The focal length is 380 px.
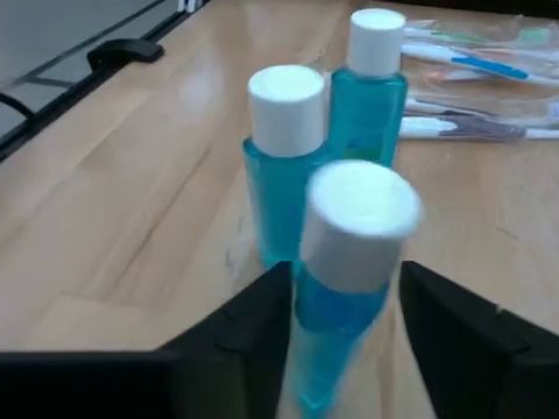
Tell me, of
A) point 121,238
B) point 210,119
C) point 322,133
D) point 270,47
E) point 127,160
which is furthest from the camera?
point 270,47

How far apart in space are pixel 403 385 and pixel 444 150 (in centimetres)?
15.6

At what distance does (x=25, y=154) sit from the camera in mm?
236

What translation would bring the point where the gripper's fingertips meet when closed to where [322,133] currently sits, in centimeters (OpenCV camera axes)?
(-0.6, -4.3, 1.2)

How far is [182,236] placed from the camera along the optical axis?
0.186m

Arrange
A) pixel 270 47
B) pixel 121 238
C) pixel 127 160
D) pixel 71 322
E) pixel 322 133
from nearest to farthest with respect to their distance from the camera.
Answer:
pixel 322 133 < pixel 71 322 < pixel 121 238 < pixel 127 160 < pixel 270 47

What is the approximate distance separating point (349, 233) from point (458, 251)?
0.134m

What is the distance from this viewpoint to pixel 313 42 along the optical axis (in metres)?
0.360

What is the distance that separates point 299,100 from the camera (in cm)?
10.6

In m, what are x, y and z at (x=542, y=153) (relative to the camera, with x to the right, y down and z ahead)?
(0.171, -0.037, 0.230)

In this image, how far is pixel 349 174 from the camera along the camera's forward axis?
7.4 centimetres

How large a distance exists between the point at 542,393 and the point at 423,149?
20.5 centimetres

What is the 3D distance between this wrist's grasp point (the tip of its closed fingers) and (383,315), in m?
0.057

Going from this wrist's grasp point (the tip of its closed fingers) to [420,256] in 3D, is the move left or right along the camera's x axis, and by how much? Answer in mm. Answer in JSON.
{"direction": "right", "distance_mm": 48}

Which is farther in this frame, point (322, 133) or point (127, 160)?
point (127, 160)

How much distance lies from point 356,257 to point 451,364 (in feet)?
0.100

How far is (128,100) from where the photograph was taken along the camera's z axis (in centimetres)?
28.1

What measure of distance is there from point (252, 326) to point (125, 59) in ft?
1.069

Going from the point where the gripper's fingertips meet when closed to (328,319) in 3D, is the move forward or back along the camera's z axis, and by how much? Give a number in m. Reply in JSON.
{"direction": "back", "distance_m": 0.022}

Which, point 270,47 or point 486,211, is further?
point 270,47

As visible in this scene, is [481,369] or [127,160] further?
[127,160]

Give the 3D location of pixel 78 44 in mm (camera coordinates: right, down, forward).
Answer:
(-1138, -938, 2224)

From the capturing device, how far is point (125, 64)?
0.326 meters

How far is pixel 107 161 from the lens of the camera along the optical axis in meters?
0.231

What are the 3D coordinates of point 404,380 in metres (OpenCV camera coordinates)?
(0.046, 0.063, 0.134)

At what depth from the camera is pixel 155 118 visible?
264mm

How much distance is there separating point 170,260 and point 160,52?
23.0cm
